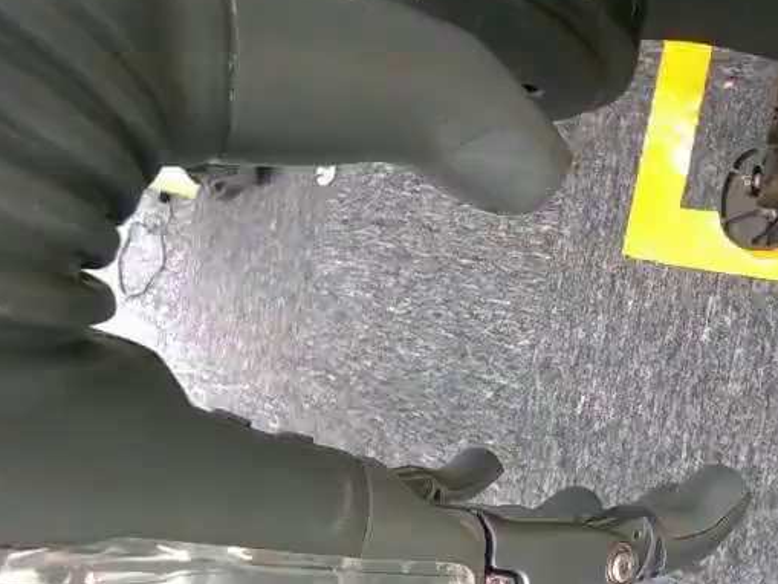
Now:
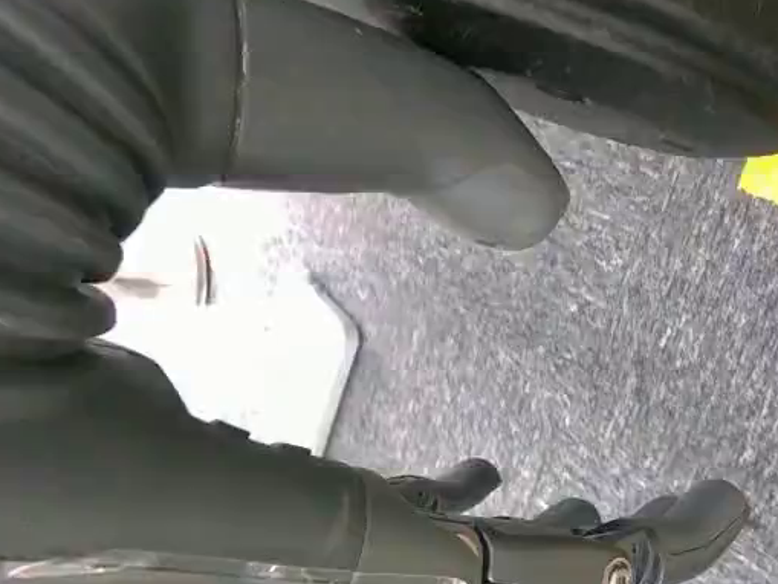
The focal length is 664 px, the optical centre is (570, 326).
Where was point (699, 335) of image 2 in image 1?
[611, 395]
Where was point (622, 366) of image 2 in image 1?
[544, 440]
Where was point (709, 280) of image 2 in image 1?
[612, 342]
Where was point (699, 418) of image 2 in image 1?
[624, 475]
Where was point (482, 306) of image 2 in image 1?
[398, 411]
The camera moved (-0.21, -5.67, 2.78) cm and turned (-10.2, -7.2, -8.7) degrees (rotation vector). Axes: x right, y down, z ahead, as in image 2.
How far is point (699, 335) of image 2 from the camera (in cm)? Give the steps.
Match in image 1: (611, 395)
Lens distortion: small
With the camera's turn undone = (611, 395) rotated by (10.2, 7.2, 8.7) degrees = (693, 289)
Parallax in y = 289 - 335 = -46 px
Pixels from centre = 289 - 326 = -37 px
Depth = (focal length · move down - pixels from centre · move ahead) / parallax = (664 · (-5.67) - (-37) · 2.78) / (-46) = (-3764.88 - (-102.86)) / (-46) = -3662.02 / (-46) = 79.6 cm
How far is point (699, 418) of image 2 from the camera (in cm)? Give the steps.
Match in image 1: (624, 475)
Lens distortion: small
With the camera's turn undone = (624, 475) rotated by (10.2, 7.2, 8.7) degrees = (693, 369)
Parallax in y = 369 - 418 = -49 px
Pixels from centre = 369 - 326 = 43 px
Depth = (focal length · move down - pixels from centre · move ahead) / parallax = (664 · (-5.67) - 43 · 2.78) / (-49) = (-3764.88 - 119.54) / (-49) = -3884.42 / (-49) = 79.3 cm
